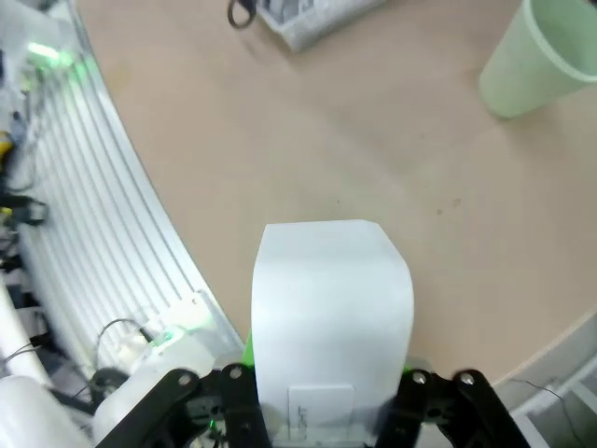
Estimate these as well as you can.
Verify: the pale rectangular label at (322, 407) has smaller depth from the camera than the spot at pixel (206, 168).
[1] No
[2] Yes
2
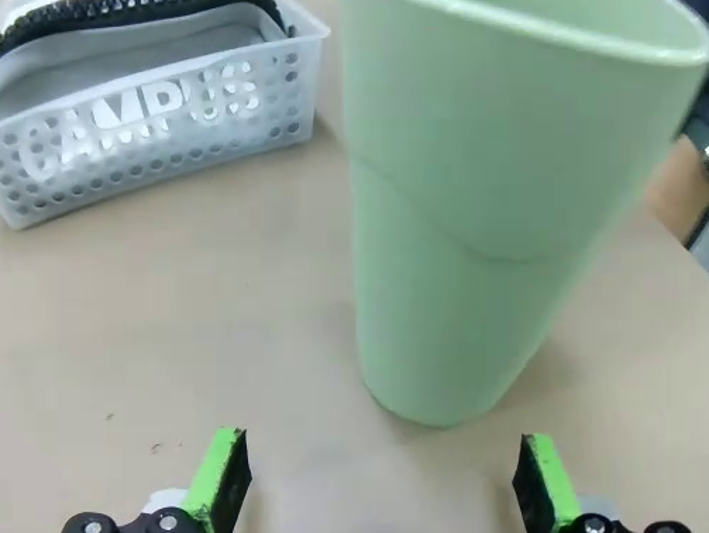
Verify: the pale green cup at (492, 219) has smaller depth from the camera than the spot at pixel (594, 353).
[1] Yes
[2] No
1
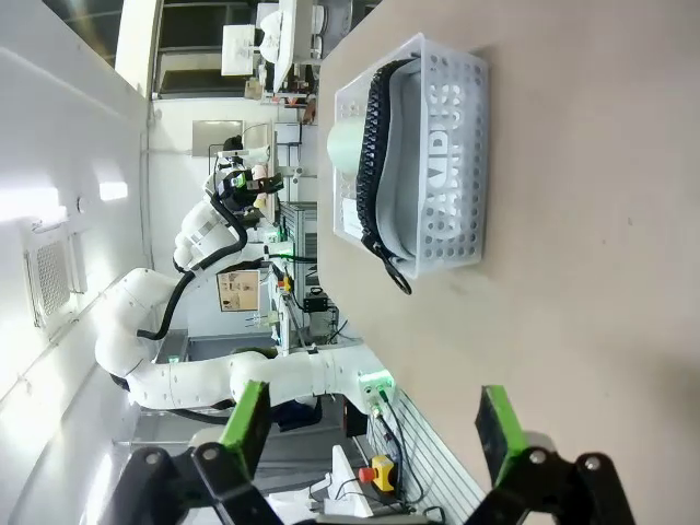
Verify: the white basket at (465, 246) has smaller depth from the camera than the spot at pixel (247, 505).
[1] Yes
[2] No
2
